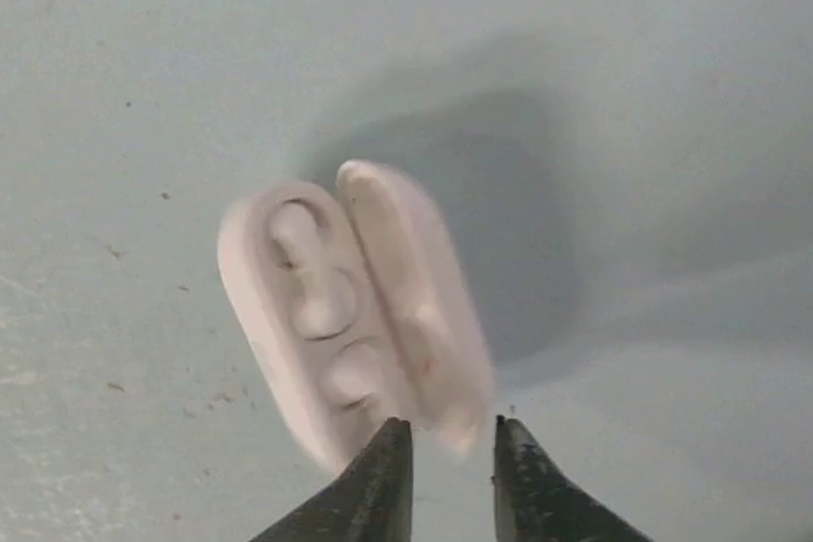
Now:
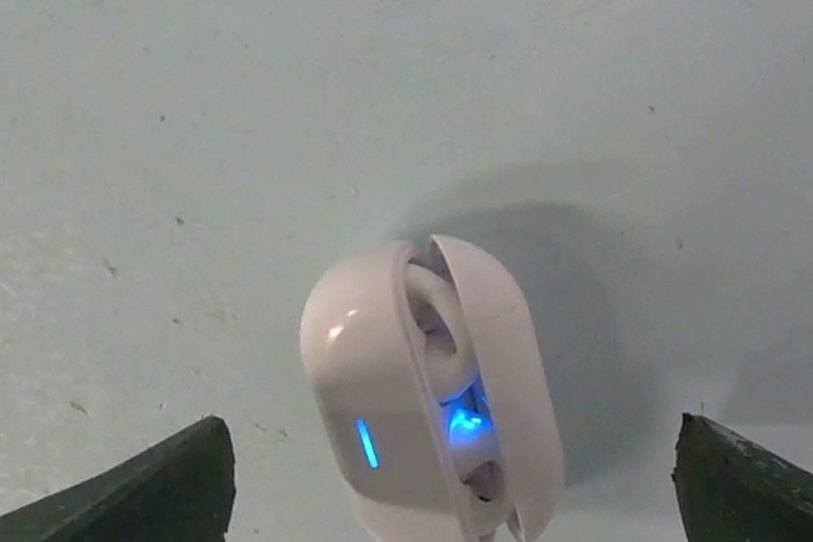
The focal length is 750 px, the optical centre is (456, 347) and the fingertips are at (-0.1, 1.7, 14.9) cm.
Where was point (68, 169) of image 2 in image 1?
[57, 170]
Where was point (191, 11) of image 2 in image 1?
out of view
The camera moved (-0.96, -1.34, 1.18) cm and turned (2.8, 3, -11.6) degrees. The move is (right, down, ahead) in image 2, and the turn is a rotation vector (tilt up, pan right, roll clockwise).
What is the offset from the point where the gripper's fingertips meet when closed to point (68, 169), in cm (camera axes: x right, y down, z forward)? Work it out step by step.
Match in image 1: (57, 170)
Lens distortion: small
With the camera's turn undone = (57, 170) rotated by (-2.8, -3, 11.6) degrees = (52, 122)
Disparity in y = 122 - 169 = -47 px
Pixels from centre = 122 - 347 = -225 px
Depth = (focal length * move down - pixels from centre * move ahead) / disparity = (750 * (-1.34) - (-225) * 1.18) / (-47) = (-1005 - (-265.5)) / (-47) = -739.5 / (-47) = 15.7 cm
Right of the camera = (x - centre x) * depth / focal length = (68 - 456) * 15.7 / 750 = -8.1 cm
Down from the camera = (y - centre y) * depth / focal length = (169 - 347) * 15.7 / 750 = -3.7 cm
Offset = (right, down, depth) - fingertips = (-8.1, -3.7, 15.7) - (-0.1, 1.7, 14.9) = (-8.0, -5.4, 0.8) cm
Would closing now pinch that exact spot? no
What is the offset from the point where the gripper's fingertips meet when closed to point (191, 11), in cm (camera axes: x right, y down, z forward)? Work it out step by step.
Match in image 1: out of view, so can't triangulate
Depth ~ 14.2 cm
Right of the camera = (x - centre x) * depth / focal length = (191 - 456) * 14.2 / 750 = -5.0 cm
Down from the camera = (y - centre y) * depth / focal length = (11 - 347) * 14.2 / 750 = -6.4 cm
Offset = (right, down, depth) - fingertips = (-5.0, -6.4, 14.2) - (-0.1, 1.7, 14.9) = (-4.9, -8.1, -0.7) cm
Would closing now pinch that exact spot? no
